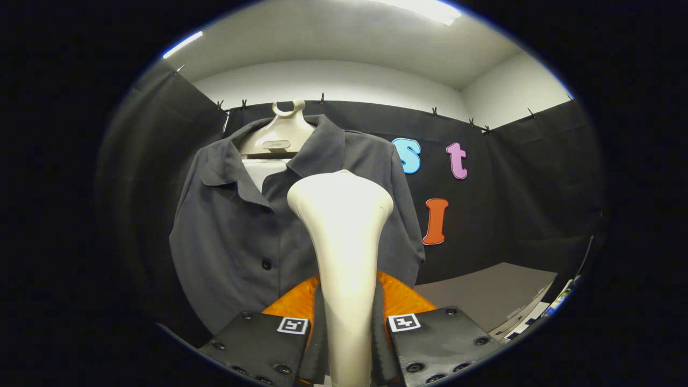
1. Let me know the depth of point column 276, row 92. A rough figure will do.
approx. 131 cm
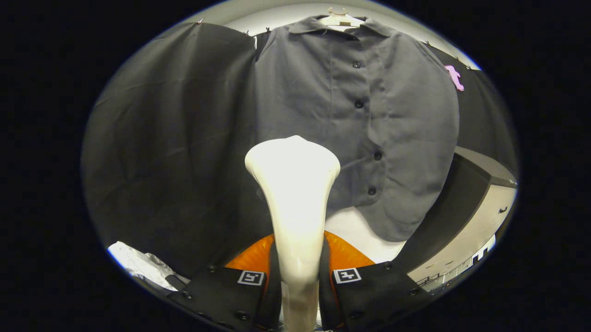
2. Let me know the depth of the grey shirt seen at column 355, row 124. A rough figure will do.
approx. 24 cm
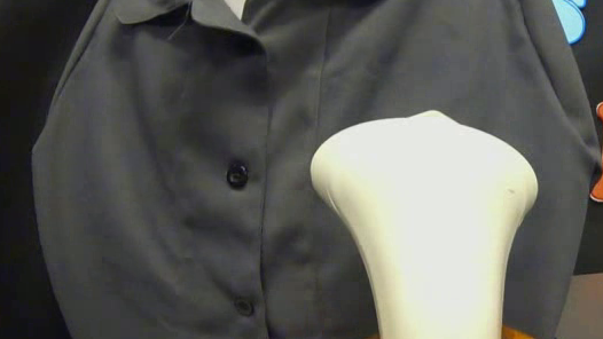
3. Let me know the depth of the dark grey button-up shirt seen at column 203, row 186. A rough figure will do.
approx. 25 cm
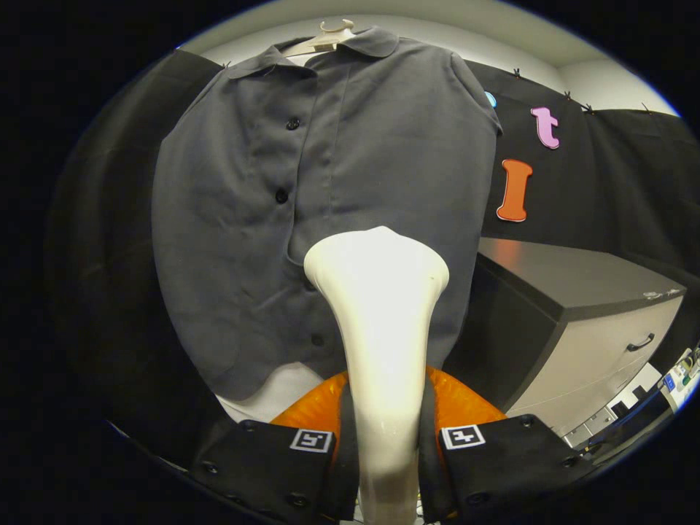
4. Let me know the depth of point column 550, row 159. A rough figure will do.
approx. 75 cm
